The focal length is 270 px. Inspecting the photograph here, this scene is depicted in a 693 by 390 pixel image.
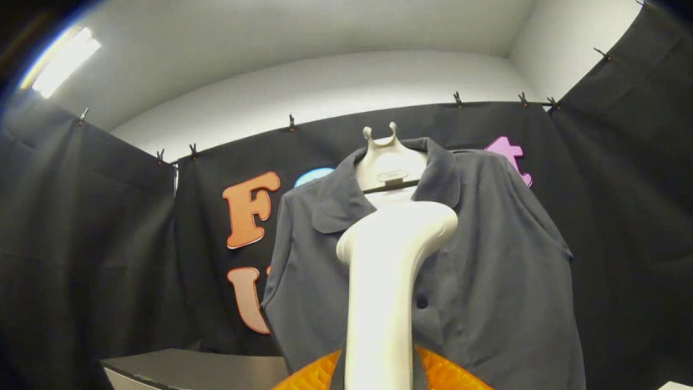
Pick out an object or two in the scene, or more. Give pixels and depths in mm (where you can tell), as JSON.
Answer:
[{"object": "dark grey short-sleeved shirt", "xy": [503, 276], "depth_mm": 316}, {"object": "white garment steamer", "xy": [382, 326], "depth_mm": 103}, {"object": "white mannequin hanger", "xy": [388, 164]}]

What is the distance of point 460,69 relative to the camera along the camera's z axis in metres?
2.262

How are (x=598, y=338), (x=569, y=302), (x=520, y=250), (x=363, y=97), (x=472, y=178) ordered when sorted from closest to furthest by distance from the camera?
(x=569, y=302) < (x=520, y=250) < (x=472, y=178) < (x=598, y=338) < (x=363, y=97)

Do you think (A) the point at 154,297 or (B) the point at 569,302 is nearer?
(B) the point at 569,302

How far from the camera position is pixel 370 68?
2323 millimetres

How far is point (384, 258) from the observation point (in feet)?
0.435

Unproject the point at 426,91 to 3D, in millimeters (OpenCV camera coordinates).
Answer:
(646, -1050, 2139)

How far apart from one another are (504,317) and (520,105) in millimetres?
1486

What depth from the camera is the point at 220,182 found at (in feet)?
4.164

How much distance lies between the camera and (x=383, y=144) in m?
0.500

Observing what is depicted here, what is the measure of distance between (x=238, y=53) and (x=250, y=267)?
2.357 meters

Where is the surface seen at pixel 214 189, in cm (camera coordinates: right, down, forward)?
(-66.0, -5.6, 125.7)

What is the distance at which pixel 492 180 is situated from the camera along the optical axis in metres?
0.404

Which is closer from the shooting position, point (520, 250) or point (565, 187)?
point (520, 250)

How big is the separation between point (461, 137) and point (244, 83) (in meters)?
2.218

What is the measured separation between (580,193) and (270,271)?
4.435 feet

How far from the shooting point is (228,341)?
981 mm

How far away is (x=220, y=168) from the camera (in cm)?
131.6
